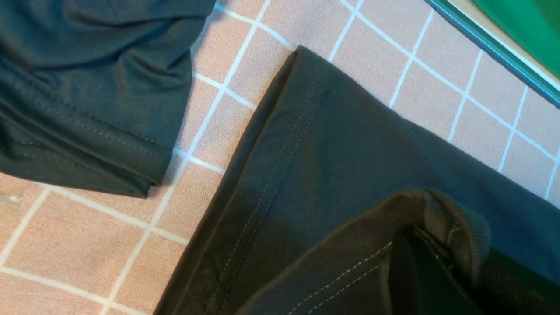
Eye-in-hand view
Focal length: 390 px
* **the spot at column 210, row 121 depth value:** 0.20 meters
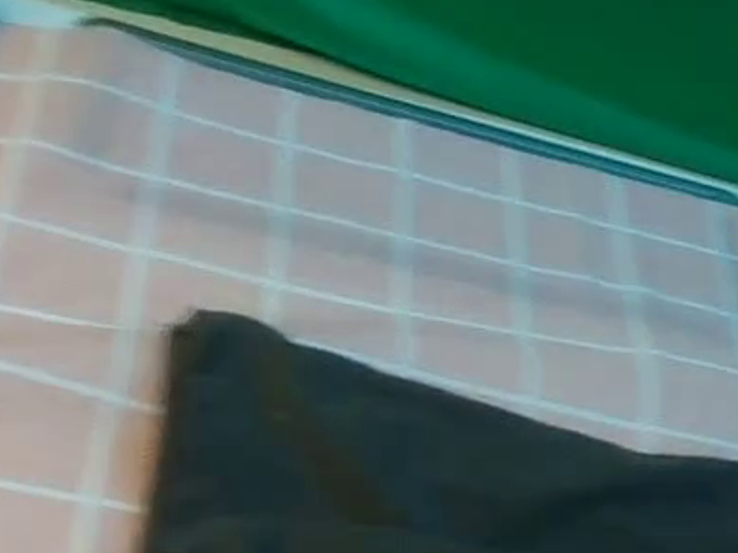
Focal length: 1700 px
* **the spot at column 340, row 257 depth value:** 0.65 meters
